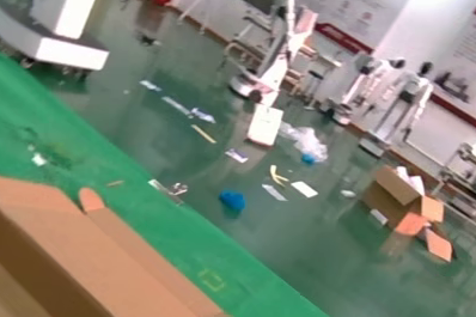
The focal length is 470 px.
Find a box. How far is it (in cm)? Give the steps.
Location: (408, 209)
Edges: (370, 184), (427, 223)
Span in the image = sqrt((427 - 370)^2 + (223 - 184)^2) = 69 px
Actual span ≈ 61.6 cm
Distance from the camera = focal length * actual span / span in the image = 470 * 61.6 / 69 = 419.6 cm
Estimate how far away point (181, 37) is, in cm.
684.2
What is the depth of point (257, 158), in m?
3.991
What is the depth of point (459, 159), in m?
6.107
